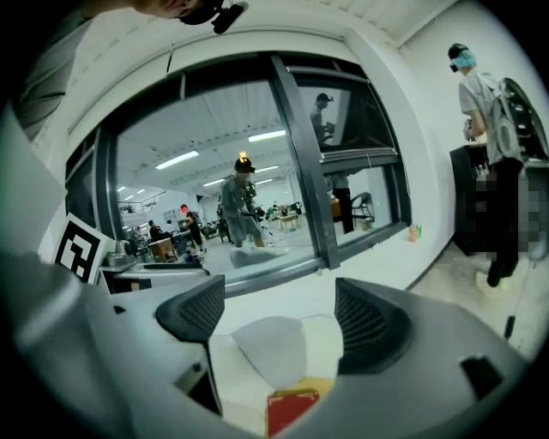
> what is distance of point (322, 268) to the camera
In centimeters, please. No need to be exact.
roughly 80 centimeters
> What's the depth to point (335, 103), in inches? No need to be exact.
roughly 30 inches
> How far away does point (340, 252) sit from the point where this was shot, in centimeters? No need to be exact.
roughly 87 centimeters
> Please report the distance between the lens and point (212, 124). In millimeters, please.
roughly 2174 millimeters
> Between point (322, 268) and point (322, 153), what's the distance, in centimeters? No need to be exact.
roughly 74 centimeters
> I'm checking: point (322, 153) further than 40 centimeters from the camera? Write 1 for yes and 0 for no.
1
